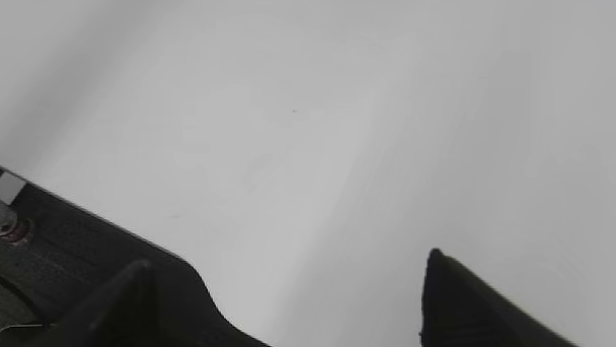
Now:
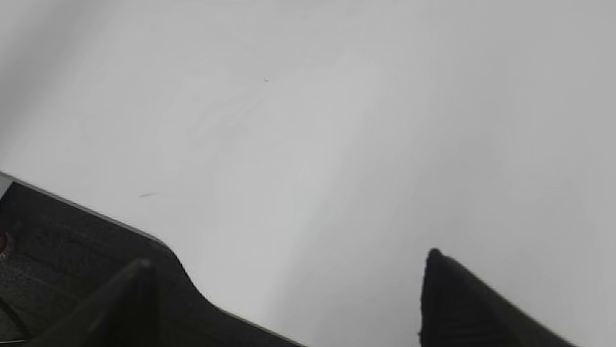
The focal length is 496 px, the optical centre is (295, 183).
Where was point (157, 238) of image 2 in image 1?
[178, 256]
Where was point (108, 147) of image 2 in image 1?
[137, 166]
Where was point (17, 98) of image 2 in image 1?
[54, 114]
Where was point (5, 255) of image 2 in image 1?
[27, 240]
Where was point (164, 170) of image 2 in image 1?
[189, 192]
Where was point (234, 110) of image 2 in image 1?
[257, 135]
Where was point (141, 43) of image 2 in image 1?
[172, 65]
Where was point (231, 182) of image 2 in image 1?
[251, 206]
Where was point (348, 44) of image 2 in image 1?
[369, 75]
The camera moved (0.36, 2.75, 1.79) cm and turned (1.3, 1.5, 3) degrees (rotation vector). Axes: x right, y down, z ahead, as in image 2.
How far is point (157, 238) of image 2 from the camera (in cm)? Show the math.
Same point in image 1: (178, 256)
Lens distortion: small
Without the rotation = (178, 256) rotated by (-1.3, -1.5, -3) degrees = (168, 274)
Disparity in y = 274 − 238 = 36 px
Pixels from centre = 274 − 183 = 91 px
Depth = (focal length × move down − pixels from centre × move ahead) / disparity = (496 × 2.75 − 91 × 1.79) / 36 = (1364 − 162.89) / 36 = 1201.11 / 36 = 33.4 cm
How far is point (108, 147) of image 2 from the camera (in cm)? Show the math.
Same point in image 1: (137, 166)
Lens distortion: small
Without the rotation = (137, 166) rotated by (-1.3, -1.5, -3) degrees = (122, 186)
Disparity in y = 186 − 147 = 39 px
Pixels from centre = 186 − 183 = 3 px
Depth = (focal length × move down − pixels from centre × move ahead) / disparity = (496 × 2.75 − 3 × 1.79) / 39 = (1364 − 5.37) / 39 = 1358.63 / 39 = 34.8 cm
